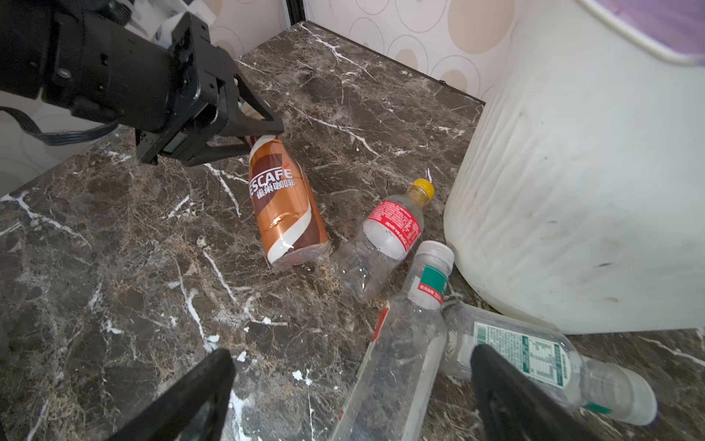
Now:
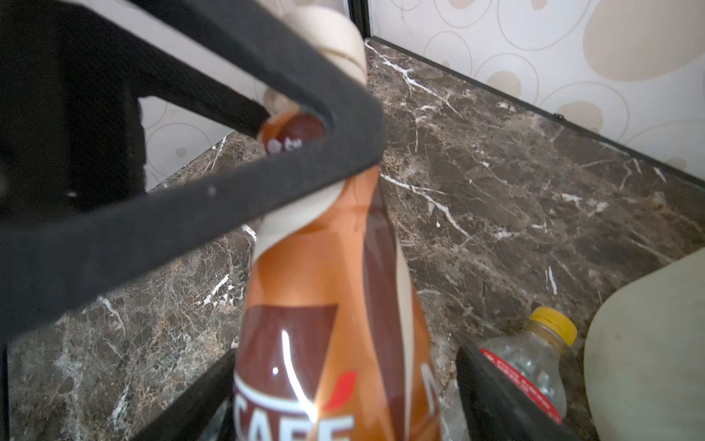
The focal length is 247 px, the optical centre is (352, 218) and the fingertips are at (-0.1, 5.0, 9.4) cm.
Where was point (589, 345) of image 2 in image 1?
[446, 206]
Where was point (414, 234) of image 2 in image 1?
[340, 156]
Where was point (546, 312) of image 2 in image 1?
[420, 181]
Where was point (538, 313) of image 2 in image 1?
[415, 182]
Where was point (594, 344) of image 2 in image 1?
[448, 204]
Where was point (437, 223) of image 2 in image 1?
[357, 148]
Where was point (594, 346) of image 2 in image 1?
[448, 205]
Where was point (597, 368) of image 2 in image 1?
[449, 214]
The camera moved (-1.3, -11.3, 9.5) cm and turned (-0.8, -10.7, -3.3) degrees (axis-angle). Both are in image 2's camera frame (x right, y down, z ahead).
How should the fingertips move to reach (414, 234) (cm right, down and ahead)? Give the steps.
Match in image 1: (340, 156)
Lens distortion: small, but non-square pixels can throw off triangulation
Depth by eye ~ 29.0 cm
Right of the camera = (x - centre x) * depth / focal length = (414 - 352) * 29.0 / 247 = 7.3 cm
Down from the camera = (y - centre y) * depth / focal length = (234 - 218) * 29.0 / 247 = 1.9 cm
Offset = (right, down, depth) - fingertips = (7.3, 1.9, 29.0) - (-0.1, 5.0, 9.4) = (7.4, -3.1, 19.6) cm
Is that point where the fingertips would close? no
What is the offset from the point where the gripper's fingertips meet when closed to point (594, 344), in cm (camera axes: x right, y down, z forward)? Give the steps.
Match in image 1: (448, 204)
Lens distortion: small
Without the rotation = (448, 204) rotated by (0.8, 10.7, 3.3) degrees = (507, 206)
Disparity in y = 206 - 344 = -138 px
Pixels from centre = 206 - 218 = -12 px
Depth = (focal length * move down - pixels from centre * move ahead) / disparity = (247 * (-11.3) - (-12) * 9.5) / (-138) = (-2791.1 - (-114)) / (-138) = -2677.1 / (-138) = 19.4 cm
Right of the camera ~ 19.1 cm
Down from the camera ~ 9.3 cm
Offset = (right, down, depth) - fingertips = (19.1, 9.3, 19.4) - (-0.1, 5.0, 9.4) = (19.2, 4.3, 10.0) cm
Is that point where the fingertips would close? no
